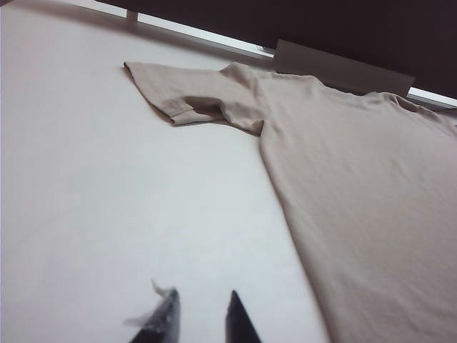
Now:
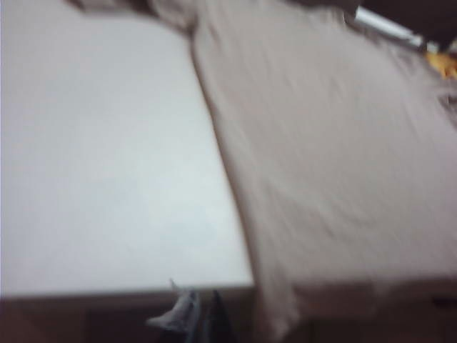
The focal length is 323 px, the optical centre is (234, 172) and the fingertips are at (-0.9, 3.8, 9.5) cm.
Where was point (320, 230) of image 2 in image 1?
[402, 323]
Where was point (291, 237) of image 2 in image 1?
[373, 331]
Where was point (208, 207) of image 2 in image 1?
[288, 298]
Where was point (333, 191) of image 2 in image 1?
[410, 279]
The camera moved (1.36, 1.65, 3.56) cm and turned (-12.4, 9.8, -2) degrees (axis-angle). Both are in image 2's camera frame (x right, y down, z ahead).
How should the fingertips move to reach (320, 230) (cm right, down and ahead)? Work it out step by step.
Match in image 1: (402, 323)
Lens distortion: small, but there's too little parallax to triangulate reliably
Estimated depth ~ 26.6 cm
Right of the camera = (x - centre x) * depth / focal length = (320 - 234) * 26.6 / 323 = 7.1 cm
Down from the camera = (y - centre y) * depth / focal length = (230 - 172) * 26.6 / 323 = 4.8 cm
From the fingertips = (right, down, depth) - fingertips = (7.1, 4.8, 26.6) - (-0.9, 3.8, 9.5) = (8.0, 1.0, 17.1) cm
Would closing now pinch that exact spot? no
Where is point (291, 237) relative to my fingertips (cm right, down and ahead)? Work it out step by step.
Match in image 1: (373, 331)
Lens distortion: small, but there's too little parallax to triangulate reliably
Estimated depth ~ 24.6 cm
Right of the camera = (x - centre x) * depth / focal length = (291 - 234) * 24.6 / 323 = 4.3 cm
Down from the camera = (y - centre y) * depth / focal length = (237 - 172) * 24.6 / 323 = 5.0 cm
From the fingertips = (right, down, depth) - fingertips = (4.3, 5.0, 24.6) - (-0.9, 3.8, 9.5) = (5.2, 1.2, 15.1) cm
Would closing now pinch that exact spot? no
